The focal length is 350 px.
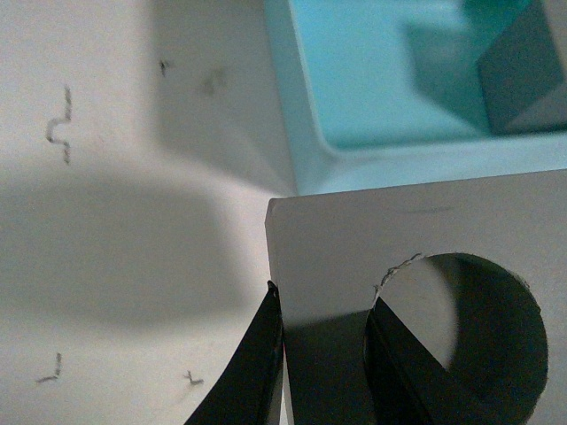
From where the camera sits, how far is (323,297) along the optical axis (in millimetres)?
86

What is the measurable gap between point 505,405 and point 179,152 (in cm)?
26.0

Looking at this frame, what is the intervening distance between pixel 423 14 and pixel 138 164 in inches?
12.97

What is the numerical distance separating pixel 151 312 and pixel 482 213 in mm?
220

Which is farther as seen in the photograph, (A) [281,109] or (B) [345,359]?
(A) [281,109]

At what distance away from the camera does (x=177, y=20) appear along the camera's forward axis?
327 millimetres

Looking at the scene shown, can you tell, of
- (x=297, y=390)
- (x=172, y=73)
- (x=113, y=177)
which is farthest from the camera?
(x=172, y=73)

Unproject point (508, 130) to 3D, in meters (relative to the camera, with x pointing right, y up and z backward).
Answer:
(0.200, 0.077, -0.310)

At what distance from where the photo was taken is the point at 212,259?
10.33 inches

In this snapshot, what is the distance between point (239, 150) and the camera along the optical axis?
29.4 centimetres

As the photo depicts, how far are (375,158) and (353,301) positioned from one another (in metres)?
0.120

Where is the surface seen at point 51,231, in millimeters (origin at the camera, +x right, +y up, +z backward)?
(-167, -10, -254)

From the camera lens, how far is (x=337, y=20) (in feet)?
1.152

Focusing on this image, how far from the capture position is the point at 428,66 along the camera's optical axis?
0.348 metres

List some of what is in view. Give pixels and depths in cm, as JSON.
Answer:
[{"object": "cube", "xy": [400, 229], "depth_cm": 9.0}]

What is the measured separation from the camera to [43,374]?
0.224 m

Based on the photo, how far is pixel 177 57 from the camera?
1.032ft

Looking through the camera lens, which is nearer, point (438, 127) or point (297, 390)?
point (297, 390)
